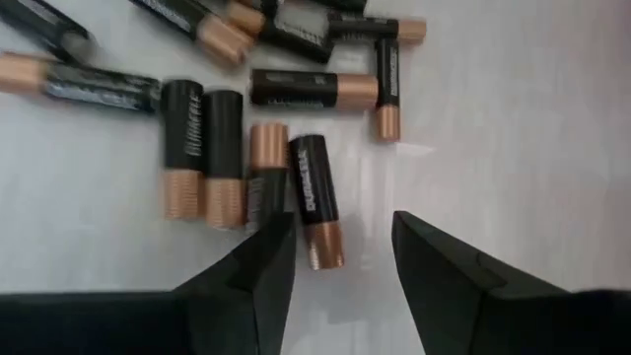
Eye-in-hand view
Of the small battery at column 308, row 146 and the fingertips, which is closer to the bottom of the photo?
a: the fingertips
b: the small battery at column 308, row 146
a
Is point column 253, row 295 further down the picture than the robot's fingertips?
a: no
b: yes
b
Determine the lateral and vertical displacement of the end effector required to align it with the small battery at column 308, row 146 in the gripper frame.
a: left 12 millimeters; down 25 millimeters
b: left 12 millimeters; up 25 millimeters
b
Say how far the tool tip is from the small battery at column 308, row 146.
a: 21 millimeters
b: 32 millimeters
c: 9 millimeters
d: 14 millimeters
b
